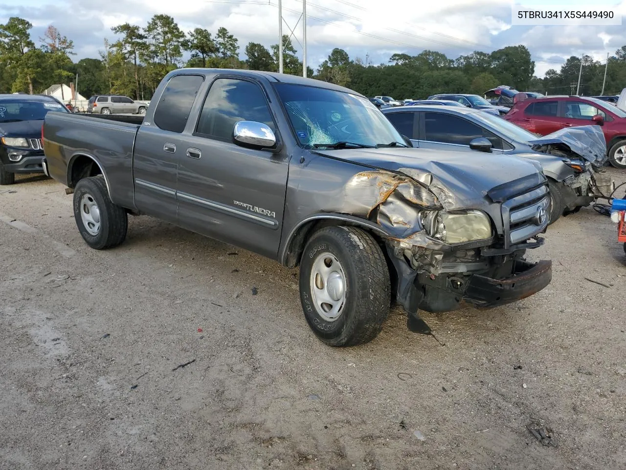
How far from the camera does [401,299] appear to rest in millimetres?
3320

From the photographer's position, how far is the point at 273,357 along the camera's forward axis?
357 cm

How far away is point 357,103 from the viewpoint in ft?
15.7

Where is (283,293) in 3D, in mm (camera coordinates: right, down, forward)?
(-260, 527, 4680)

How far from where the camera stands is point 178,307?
14.4 feet

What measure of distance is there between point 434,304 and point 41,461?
2.35m

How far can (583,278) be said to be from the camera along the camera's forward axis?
17.0 feet

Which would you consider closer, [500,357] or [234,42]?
[500,357]

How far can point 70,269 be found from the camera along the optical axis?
5234mm

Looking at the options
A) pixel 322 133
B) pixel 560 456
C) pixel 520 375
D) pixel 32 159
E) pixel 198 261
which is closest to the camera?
pixel 560 456

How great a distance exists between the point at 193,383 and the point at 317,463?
1039 millimetres

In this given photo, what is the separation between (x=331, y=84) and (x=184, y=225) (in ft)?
6.45

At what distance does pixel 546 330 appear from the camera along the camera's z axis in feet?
13.2

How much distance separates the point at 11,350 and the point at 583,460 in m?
3.58

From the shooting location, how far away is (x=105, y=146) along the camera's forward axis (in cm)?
536

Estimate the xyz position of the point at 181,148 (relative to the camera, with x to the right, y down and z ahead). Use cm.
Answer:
(-116, -76, 461)

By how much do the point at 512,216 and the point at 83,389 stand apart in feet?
9.50

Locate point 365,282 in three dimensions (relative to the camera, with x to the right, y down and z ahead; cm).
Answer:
(33, 30, 329)

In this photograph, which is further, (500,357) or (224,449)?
(500,357)

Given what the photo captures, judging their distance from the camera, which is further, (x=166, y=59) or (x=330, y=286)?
(x=166, y=59)

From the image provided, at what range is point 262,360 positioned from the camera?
3531 mm

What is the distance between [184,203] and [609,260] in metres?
4.63

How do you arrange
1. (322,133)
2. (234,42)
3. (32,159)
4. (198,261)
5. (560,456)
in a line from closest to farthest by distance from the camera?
(560,456), (322,133), (198,261), (32,159), (234,42)
